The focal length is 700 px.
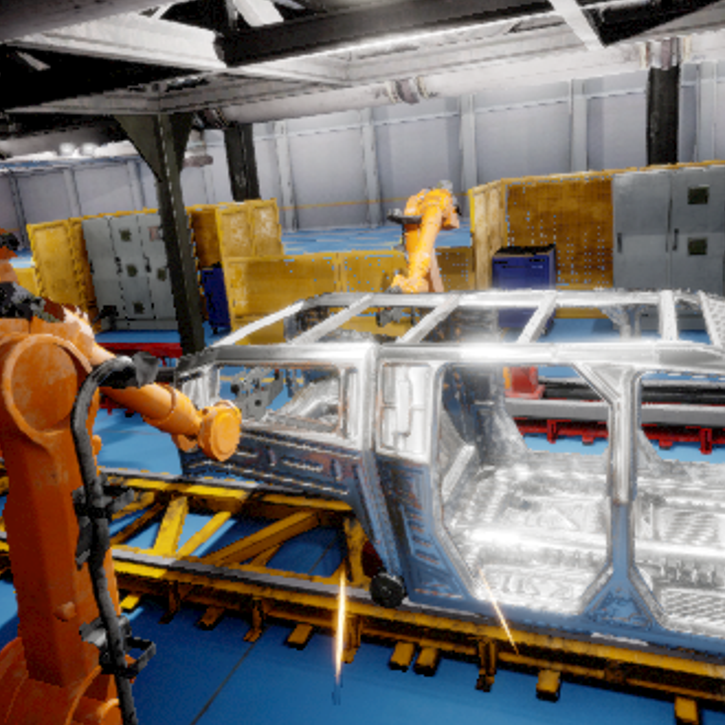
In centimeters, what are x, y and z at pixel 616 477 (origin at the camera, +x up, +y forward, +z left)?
(-51, 320, -113)

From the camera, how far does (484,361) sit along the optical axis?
3.41m

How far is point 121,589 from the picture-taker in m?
5.00

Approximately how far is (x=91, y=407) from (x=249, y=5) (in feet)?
11.0

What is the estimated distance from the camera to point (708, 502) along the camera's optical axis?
4.75m

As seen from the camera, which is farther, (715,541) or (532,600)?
(715,541)

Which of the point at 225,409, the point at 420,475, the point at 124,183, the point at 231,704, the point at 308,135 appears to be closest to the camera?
the point at 225,409

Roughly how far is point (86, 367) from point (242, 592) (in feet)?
9.14

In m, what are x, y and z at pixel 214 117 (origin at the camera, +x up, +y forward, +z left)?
(2.37, 6.70, 1.44)

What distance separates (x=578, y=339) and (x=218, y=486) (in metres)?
6.16

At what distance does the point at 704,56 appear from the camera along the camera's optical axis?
523 centimetres

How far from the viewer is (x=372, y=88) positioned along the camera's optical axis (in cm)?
605

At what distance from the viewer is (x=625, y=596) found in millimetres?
3304

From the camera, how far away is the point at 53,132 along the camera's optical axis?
24.2ft

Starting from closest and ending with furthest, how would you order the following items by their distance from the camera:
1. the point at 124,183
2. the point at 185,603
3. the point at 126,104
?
the point at 185,603, the point at 126,104, the point at 124,183

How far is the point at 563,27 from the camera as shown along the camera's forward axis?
5262 mm

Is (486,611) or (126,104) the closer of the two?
(486,611)

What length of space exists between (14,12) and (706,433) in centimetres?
618

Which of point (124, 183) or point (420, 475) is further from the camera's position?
point (124, 183)

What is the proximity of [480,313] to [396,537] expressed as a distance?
1833 millimetres

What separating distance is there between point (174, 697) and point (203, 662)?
29 centimetres

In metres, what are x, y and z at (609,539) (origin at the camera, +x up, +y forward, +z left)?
(-0.82, 3.33, -1.14)

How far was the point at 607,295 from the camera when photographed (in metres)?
4.39
